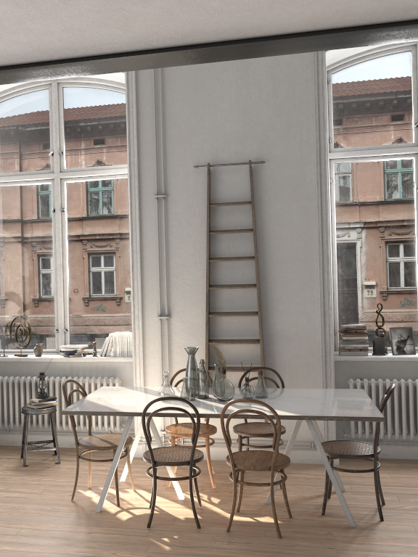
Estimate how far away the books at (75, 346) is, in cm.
675.6
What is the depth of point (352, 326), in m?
6.11
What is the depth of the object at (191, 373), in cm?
514.3
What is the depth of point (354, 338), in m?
6.10
